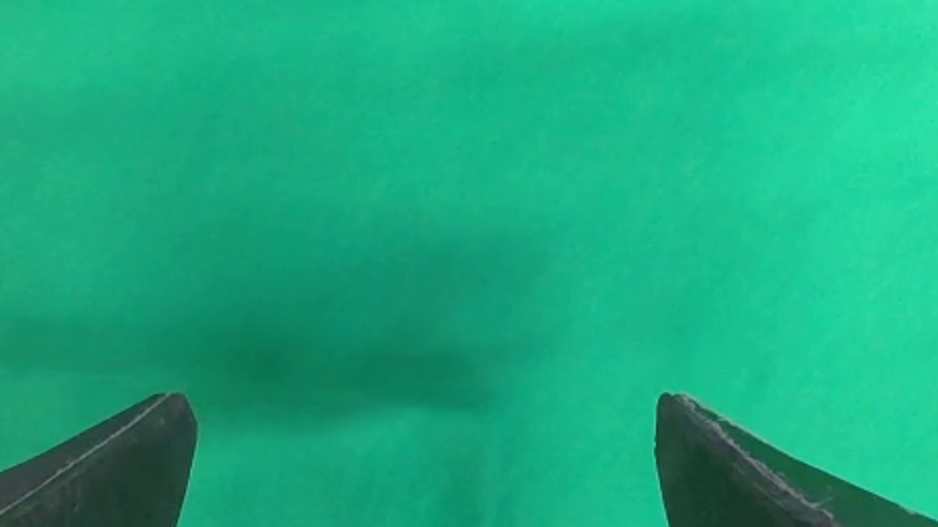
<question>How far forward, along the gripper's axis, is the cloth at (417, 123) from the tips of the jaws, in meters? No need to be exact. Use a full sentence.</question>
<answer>The fingertips would come level with the cloth after a forward move of 0.07 meters.</answer>
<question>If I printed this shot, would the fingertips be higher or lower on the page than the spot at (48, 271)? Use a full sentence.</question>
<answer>The fingertips are lower in the shot.</answer>
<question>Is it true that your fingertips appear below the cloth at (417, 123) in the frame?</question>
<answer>Yes.</answer>
